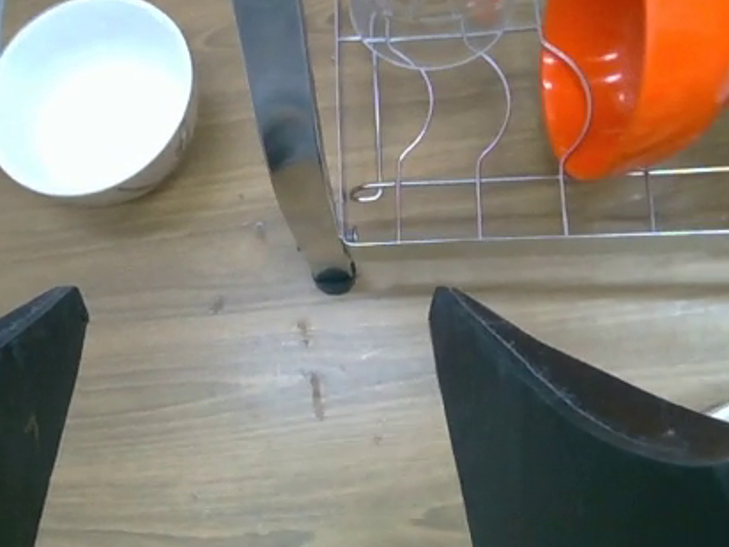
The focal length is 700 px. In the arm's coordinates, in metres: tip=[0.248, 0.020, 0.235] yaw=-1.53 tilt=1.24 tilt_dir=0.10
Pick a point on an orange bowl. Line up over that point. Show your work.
Orange bowl: at (655, 25)
Where the gripper would land: (347, 403)
Offset right in the image ≈ 0.126 m
Offset up in the image ≈ 0.115 m
Image right, in the arm's axes = (cos(yaw), sin(yaw)) = (cos(-1.53), sin(-1.53)) = (0.041, -0.999)
Image up, in the arm's axes = (-sin(yaw), cos(yaw)) = (0.999, 0.041)
Move = offset right × image right + offset up × image up = 0.126 × (0.041, -0.999) + 0.115 × (0.999, 0.041) = (0.120, -0.121) m
Target = tip + move = (0.248, 0.020) + (0.120, -0.121) = (0.368, -0.101) m
Length of the move = √(0.120² + (-0.121)²) = 0.170 m
Already lined up (within 0.02 m)? 0.170 ≥ 0.02, so no
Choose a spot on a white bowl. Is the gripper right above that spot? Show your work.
White bowl: at (89, 114)
Where the gripper would land: (347, 403)
Offset right in the image ≈ -0.144 m
Offset up in the image ≈ 0.165 m
Image right, in the arm's axes = (cos(yaw), sin(yaw)) = (cos(-1.53), sin(-1.53)) = (0.041, -0.999)
Image up, in the arm's axes = (-sin(yaw), cos(yaw)) = (0.999, 0.041)
Move = offset right × image right + offset up × image up = -0.144 × (0.041, -0.999) + 0.165 × (0.999, 0.041) = (0.159, 0.151) m
Target = tip + move = (0.248, 0.020) + (0.159, 0.151) = (0.407, 0.171) m
Length of the move = √(0.159² + 0.151²) = 0.219 m
Lined up (within 0.02 m)? 0.219 ≥ 0.02, so no
